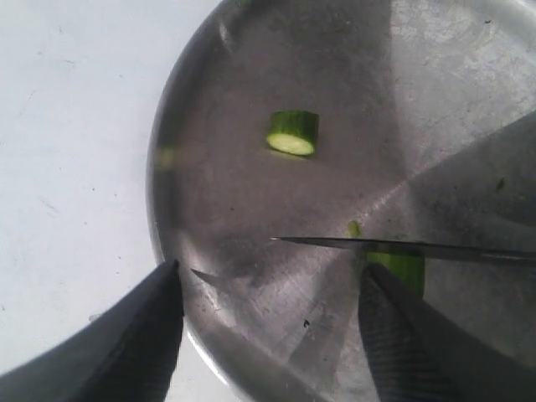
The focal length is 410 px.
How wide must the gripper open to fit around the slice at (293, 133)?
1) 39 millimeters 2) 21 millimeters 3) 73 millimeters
2)
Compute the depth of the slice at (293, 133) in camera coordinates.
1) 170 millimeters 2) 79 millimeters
1)
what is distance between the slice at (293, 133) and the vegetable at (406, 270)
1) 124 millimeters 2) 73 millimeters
2)
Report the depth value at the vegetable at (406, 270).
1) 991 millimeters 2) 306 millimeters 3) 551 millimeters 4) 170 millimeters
4)
